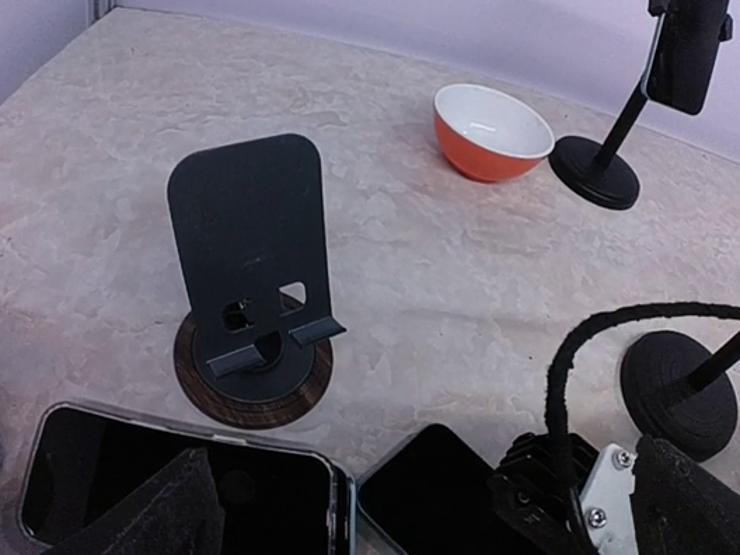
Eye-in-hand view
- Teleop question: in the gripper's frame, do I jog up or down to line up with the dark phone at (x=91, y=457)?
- Down.
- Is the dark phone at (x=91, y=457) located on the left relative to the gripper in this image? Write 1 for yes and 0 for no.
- 1
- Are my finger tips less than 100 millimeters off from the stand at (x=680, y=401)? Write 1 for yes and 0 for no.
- 0
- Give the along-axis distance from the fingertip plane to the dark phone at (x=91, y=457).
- Around 0.054 meters.
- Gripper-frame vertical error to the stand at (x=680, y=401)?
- 0.159 meters down.
